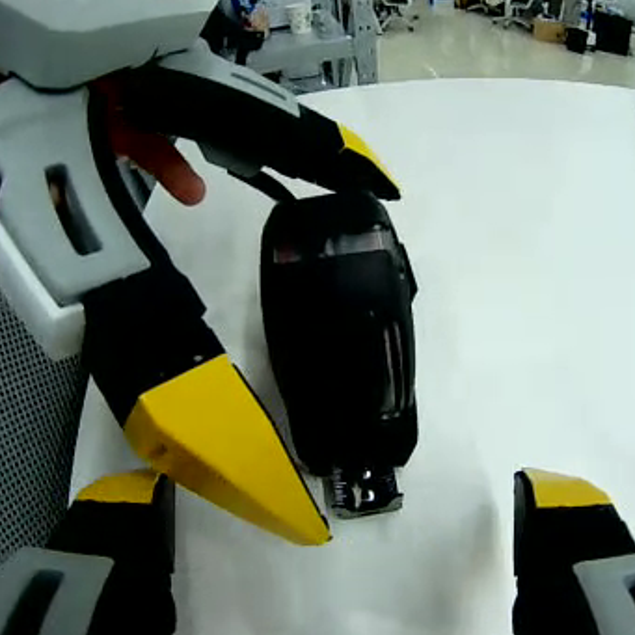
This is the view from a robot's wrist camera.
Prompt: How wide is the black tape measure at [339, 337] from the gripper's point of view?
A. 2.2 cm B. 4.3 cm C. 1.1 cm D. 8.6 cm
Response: B. 4.3 cm

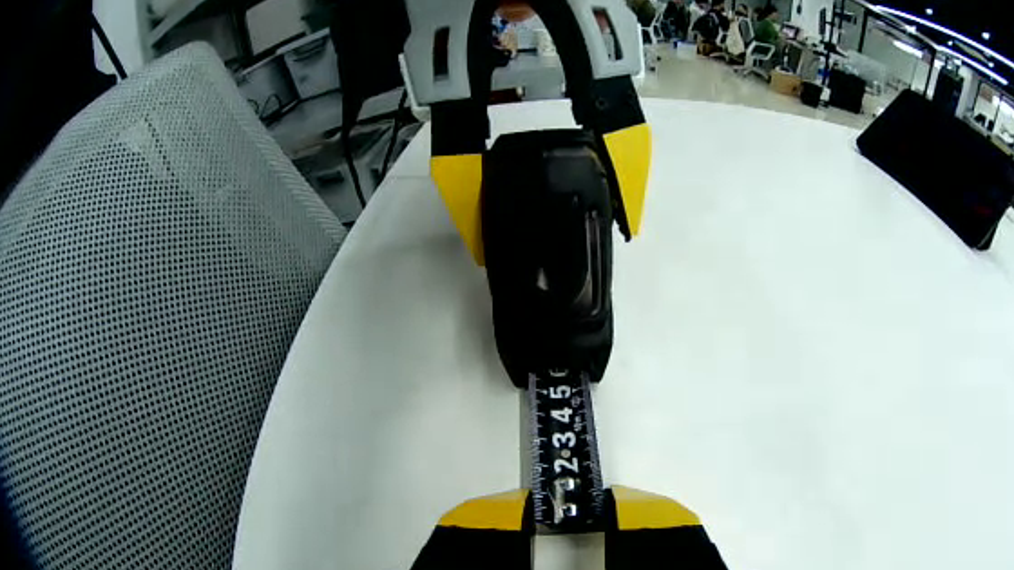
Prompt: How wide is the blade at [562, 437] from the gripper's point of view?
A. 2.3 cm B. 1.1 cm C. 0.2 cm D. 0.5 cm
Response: A. 2.3 cm

